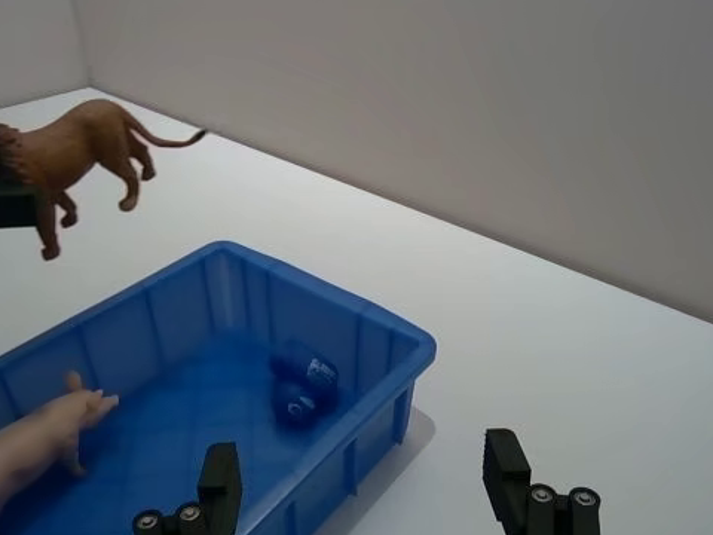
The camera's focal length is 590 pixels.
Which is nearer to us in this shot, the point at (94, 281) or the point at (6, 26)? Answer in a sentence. The point at (94, 281) is in front.
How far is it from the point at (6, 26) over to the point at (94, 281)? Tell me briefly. roughly 503 mm
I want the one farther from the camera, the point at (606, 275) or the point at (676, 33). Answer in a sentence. The point at (606, 275) lies farther out.
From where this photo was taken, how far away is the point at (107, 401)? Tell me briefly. Maybe 324 mm.
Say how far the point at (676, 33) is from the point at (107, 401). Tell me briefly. Close to 444 mm.
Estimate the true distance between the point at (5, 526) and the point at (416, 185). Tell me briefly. Around 456 mm.
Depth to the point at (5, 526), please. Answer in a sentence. The camera is 291 mm from the point at (5, 526).
